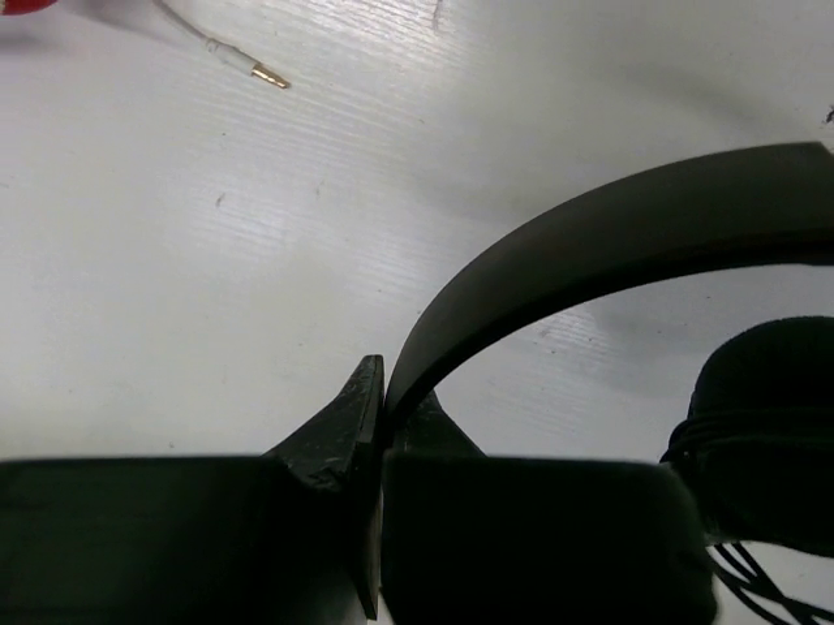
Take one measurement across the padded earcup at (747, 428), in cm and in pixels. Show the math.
Physical span ~ 6.4 cm
Opposite edges: (747, 331), (747, 539)
Span in pixels = 539 - 331 = 208 px
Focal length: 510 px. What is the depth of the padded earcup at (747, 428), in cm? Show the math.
Depth = focal length * physical span / span in pixels = 510 * 6.4 / 208 = 15.7 cm
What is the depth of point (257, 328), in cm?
28.4
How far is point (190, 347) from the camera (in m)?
0.30
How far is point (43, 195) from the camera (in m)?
0.26
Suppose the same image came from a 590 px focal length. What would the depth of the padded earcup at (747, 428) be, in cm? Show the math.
Depth = focal length * physical span / span in pixels = 590 * 6.4 / 208 = 18.2 cm
